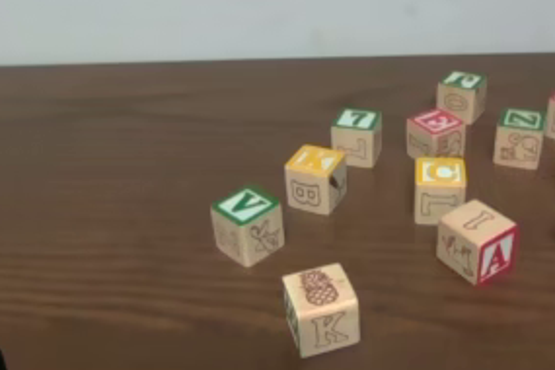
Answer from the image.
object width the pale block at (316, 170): 3.7 cm.
